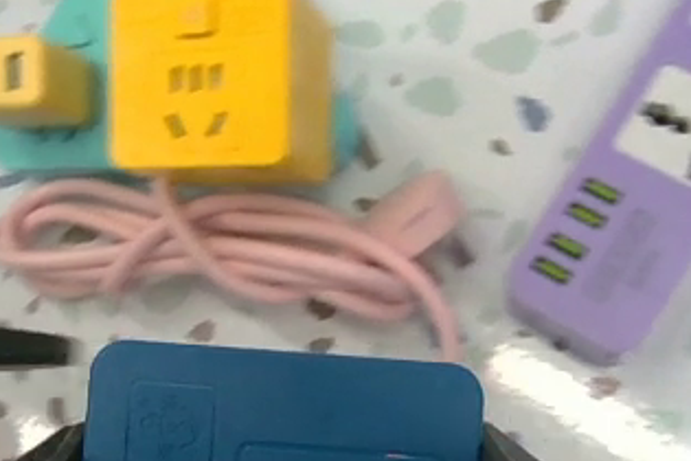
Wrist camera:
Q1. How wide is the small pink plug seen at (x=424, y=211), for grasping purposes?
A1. 0.030 m.

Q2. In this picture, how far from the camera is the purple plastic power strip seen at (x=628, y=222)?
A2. 0.284 m.

